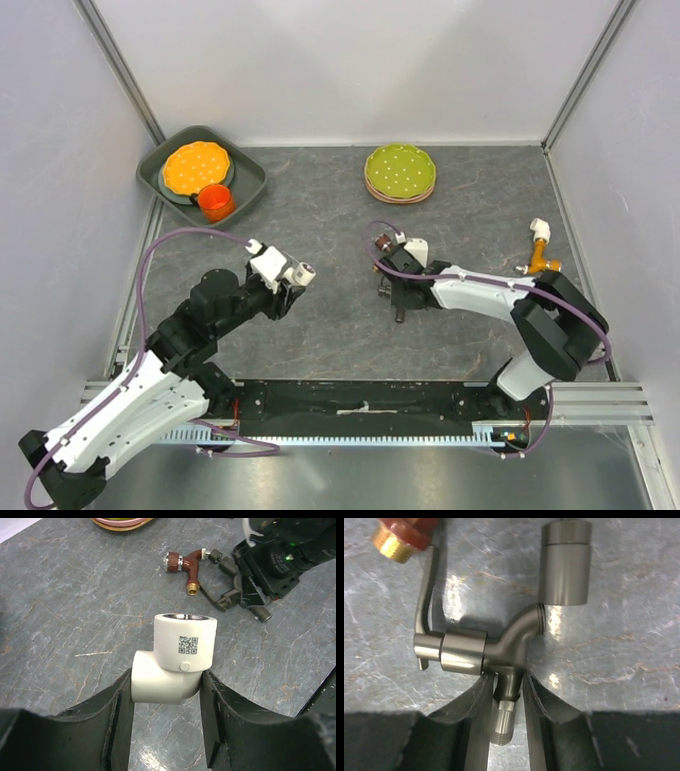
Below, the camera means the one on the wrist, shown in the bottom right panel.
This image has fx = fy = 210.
how far from the dark grey crank-shaped tap at (x=465, y=652) are the gripper tips right now
[a] 2.4cm
[b] 4.0cm
[c] 1.4cm
Answer:
b
